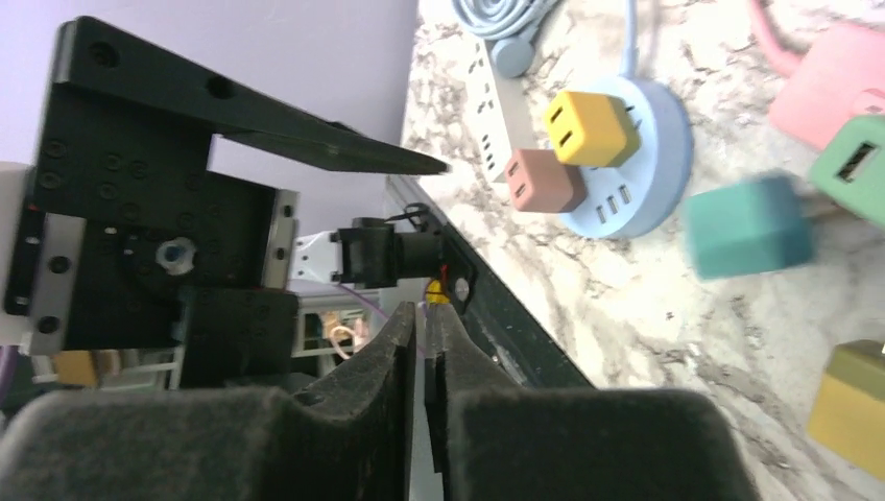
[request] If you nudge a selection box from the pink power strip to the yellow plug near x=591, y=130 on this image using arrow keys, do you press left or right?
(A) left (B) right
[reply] (A)
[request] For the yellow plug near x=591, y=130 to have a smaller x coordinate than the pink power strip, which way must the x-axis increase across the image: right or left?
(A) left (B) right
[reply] (B)
